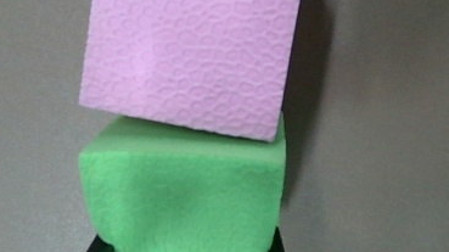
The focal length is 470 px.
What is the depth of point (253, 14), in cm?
13.4
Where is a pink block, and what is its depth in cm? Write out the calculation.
Pixel: (195, 5)
Opposite edges: (92, 6), (292, 35)
Apparent size = √((292 - 92)² + (35 - 6)²) = 202 px
Physical size ≈ 5.9 cm
Distance from the camera = focal length · physical size / apparent size = 470 · 5.9 / 202 = 13.7 cm
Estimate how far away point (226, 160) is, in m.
0.132
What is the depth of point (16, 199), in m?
0.214
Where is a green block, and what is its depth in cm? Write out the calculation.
Pixel: (184, 200)
Opposite edges: (98, 233), (271, 237)
Apparent size = √((271 - 98)² + (237 - 233)²) = 173 px
Physical size ≈ 5.0 cm
Distance from the camera = focal length · physical size / apparent size = 470 · 5.0 / 173 = 13.6 cm
